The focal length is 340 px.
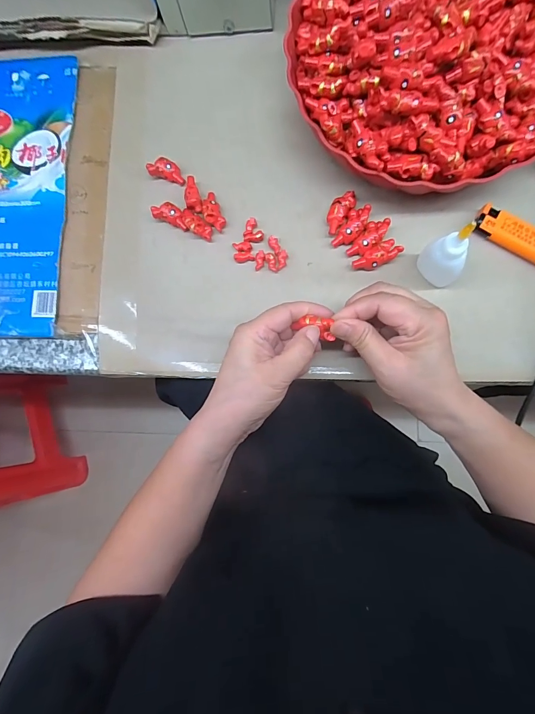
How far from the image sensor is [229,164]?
13.30 inches

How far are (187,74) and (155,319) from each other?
256 mm

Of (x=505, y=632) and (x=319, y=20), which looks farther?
(x=319, y=20)

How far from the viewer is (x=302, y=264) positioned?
1.036 feet

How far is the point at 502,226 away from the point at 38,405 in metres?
1.12

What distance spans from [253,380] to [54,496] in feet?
4.55

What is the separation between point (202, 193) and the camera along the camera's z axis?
33.3cm

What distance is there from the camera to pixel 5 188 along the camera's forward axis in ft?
1.17

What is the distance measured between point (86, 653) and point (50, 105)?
486mm

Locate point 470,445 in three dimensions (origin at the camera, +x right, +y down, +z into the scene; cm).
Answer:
(15.7, 6.8, 25.9)

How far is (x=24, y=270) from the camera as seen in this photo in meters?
0.34

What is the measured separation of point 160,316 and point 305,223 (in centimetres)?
16.1

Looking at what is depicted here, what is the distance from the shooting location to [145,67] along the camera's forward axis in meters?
0.36

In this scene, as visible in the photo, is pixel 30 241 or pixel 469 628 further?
pixel 30 241

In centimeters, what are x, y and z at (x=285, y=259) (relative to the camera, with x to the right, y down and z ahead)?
(1.7, -8.9, 31.4)

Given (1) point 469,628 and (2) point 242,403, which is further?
(2) point 242,403

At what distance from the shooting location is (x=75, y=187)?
351mm

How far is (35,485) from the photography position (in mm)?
973

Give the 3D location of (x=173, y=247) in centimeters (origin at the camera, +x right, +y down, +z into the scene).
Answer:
(-8.9, -10.4, 33.1)

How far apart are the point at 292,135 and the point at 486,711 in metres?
0.41

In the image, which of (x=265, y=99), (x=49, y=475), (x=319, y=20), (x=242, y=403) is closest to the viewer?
(x=242, y=403)

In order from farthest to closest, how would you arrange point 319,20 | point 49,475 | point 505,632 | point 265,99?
point 49,475 → point 265,99 → point 319,20 → point 505,632

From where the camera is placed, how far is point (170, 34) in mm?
358
